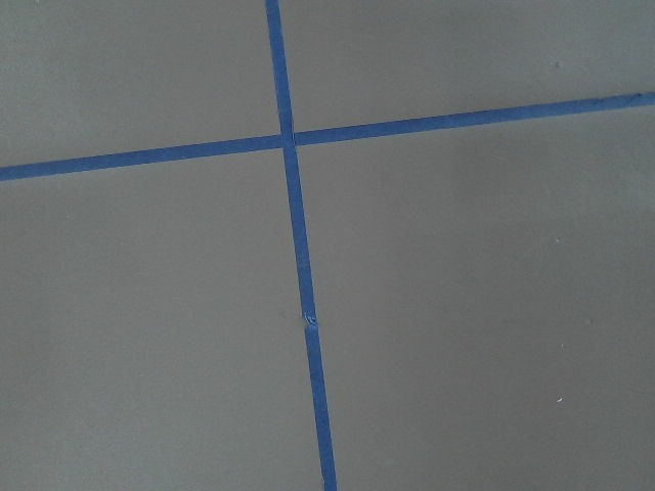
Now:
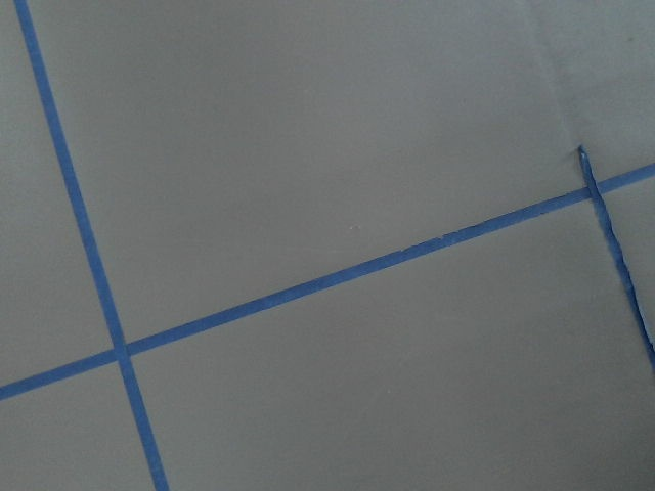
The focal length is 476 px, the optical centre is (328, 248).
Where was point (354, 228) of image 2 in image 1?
[555, 64]
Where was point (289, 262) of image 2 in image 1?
[479, 84]
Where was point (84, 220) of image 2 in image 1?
out of view
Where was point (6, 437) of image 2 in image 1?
[155, 200]
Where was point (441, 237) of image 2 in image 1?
[643, 94]
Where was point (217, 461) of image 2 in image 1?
[364, 272]
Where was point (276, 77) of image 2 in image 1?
out of view
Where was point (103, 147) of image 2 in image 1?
out of view
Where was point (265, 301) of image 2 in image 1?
[446, 120]
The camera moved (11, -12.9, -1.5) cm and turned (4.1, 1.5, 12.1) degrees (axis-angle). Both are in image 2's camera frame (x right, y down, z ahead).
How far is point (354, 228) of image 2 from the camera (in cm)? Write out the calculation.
In image 1: (555, 64)
Lens distortion: small
Without the rotation = (555, 64) rotated by (-4.1, -1.5, -12.1) degrees = (496, 64)
Disparity in y = 64 − 228 = -164 px
Pixels from centre = 64 − 248 = -184 px
Depth = (focal length × move down − pixels from centre × move ahead) ÷ disparity = (476 × (-12.9) − (-184) × (-1.5)) ÷ (-164) = (-6140.4 − 276) ÷ (-164) = -6416.4 ÷ (-164) = 39.1 cm
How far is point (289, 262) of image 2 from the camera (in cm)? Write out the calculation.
In image 1: (479, 84)
Lens distortion: small
Without the rotation = (479, 84) rotated by (-4.1, -1.5, -12.1) degrees = (429, 96)
Disparity in y = 96 − 262 = -166 px
Pixels from centre = 96 − 248 = -152 px
Depth = (focal length × move down − pixels from centre × move ahead) ÷ disparity = (476 × (-12.9) − (-152) × (-1.5)) ÷ (-166) = (-6140.4 − 228) ÷ (-166) = -6368.4 ÷ (-166) = 38.4 cm
